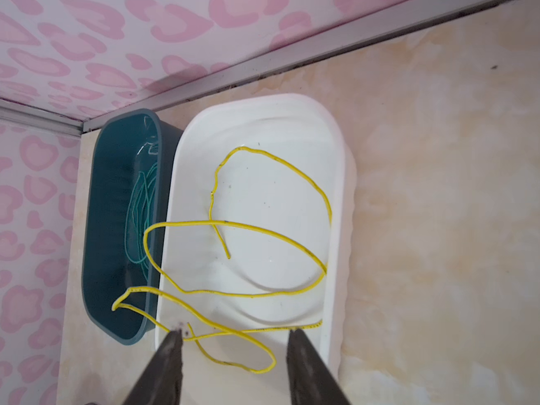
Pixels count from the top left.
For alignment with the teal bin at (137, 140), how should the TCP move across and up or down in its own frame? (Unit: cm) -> 13.3cm left / 3.5cm down.
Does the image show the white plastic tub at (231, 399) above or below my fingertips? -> Below.
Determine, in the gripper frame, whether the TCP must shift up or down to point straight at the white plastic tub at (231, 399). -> Down.
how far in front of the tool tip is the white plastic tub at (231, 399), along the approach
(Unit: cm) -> Approximately 7.9cm.
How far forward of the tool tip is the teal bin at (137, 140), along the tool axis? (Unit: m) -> Approximately 0.326m.
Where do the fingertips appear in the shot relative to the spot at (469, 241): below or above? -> Below.
